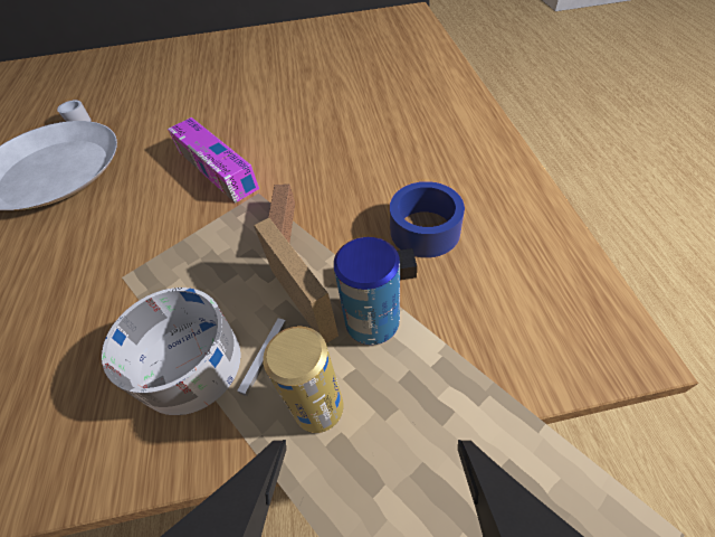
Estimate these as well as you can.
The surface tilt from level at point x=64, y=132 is 37 deg.
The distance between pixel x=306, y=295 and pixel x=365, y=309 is 62 mm.
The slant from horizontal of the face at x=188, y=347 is 0 deg.
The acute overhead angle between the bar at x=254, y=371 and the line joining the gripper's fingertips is 70 deg.
